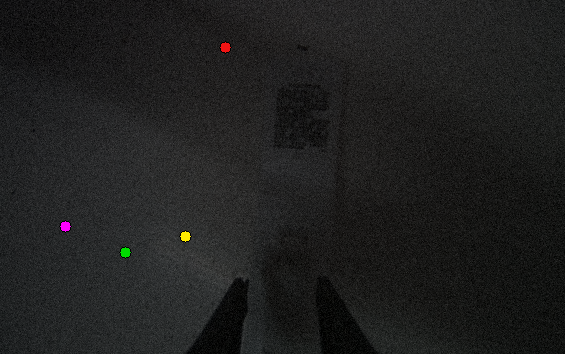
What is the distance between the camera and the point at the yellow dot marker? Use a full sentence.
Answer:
In camera coordinates, the point at the yellow dot marker has a depth of 13.4cm.
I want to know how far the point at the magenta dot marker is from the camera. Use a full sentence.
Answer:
Seen from the camera, the point at the magenta dot marker lies at a depth of 13.5cm.
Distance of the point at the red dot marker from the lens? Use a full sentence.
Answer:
The image puts the point at the red dot marker at a depth of 13.8cm.
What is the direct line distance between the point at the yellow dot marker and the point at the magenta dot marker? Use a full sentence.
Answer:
The straight-line distance between the point at the yellow dot marker and the point at the magenta dot marker is 8.4cm.
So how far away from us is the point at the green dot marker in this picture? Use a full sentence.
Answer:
The point at the green dot marker lies at roughly 13.4cm from the camera.
